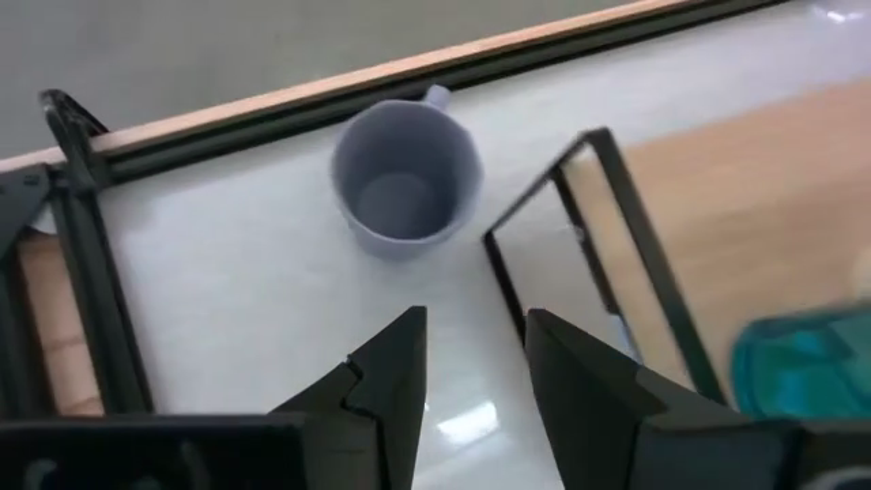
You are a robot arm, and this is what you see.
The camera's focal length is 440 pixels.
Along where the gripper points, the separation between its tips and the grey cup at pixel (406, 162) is 24 centimetres.
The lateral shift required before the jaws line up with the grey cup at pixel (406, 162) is 4 centimetres to the left.
